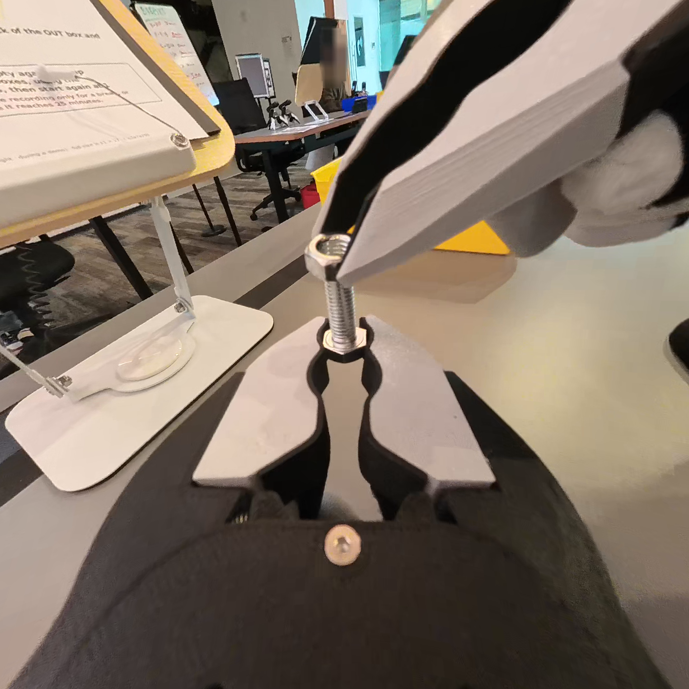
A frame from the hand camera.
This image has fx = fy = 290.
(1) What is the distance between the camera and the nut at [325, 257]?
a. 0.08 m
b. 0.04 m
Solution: a.
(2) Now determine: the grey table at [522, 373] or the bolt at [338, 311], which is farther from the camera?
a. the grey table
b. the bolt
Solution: a.
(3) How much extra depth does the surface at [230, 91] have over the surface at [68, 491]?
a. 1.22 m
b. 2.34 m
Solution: b.
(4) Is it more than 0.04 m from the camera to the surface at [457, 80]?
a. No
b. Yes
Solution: b.
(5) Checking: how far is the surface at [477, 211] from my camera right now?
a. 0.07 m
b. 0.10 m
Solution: a.
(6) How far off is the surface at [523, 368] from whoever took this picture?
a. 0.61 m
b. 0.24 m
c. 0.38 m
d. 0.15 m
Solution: b.
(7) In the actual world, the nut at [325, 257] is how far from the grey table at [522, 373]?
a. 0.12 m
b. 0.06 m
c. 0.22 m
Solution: c.
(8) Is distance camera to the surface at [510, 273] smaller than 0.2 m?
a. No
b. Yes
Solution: a.
